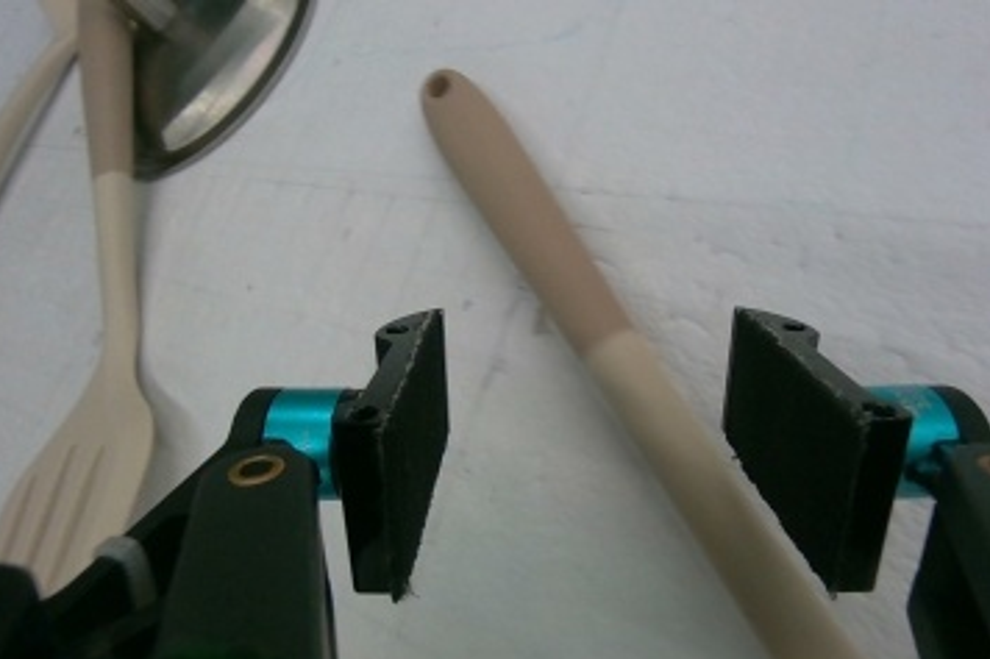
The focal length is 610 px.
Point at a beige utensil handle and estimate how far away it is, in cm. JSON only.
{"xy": [768, 582], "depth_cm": 12.2}
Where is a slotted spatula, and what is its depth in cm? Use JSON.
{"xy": [73, 496], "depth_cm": 19.3}
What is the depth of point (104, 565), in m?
0.063
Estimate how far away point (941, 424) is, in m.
0.071
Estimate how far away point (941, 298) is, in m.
0.127
